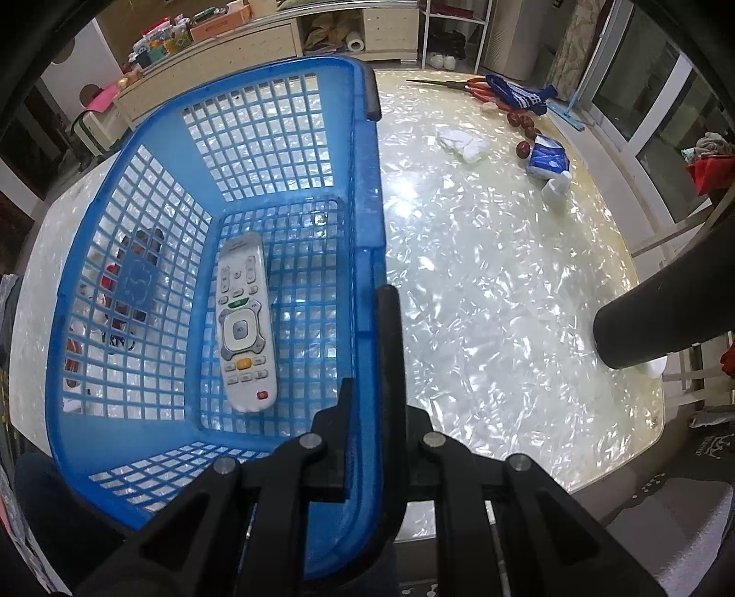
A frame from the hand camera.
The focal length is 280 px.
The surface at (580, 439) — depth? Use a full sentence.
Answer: From the lens, the surface at (580, 439) is about 176mm away.
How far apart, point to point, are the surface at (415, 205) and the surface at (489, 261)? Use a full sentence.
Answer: A straight line from the surface at (415, 205) to the surface at (489, 261) would be 84mm long.
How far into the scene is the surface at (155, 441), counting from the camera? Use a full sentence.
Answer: The camera depth at the surface at (155, 441) is 140mm.
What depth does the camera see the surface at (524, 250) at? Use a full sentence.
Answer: The photo places the surface at (524, 250) at a depth of 229mm.
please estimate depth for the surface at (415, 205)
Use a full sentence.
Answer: The surface at (415, 205) is at a depth of 244mm.
